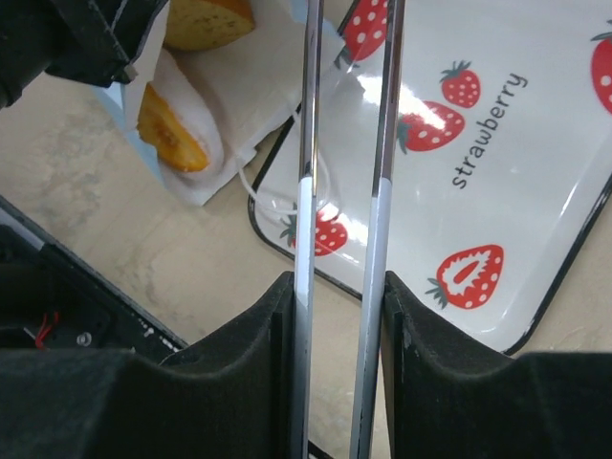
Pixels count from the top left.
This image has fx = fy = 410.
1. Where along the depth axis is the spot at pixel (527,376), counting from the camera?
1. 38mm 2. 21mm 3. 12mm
1. 38mm
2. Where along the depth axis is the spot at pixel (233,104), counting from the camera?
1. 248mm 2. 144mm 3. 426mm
3. 426mm
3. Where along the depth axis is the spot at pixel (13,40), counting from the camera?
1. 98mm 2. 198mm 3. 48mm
2. 198mm
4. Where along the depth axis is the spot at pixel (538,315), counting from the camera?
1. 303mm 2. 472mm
1. 303mm
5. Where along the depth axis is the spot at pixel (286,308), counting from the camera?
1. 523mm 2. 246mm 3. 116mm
3. 116mm
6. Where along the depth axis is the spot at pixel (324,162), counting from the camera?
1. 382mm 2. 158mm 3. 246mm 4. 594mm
1. 382mm
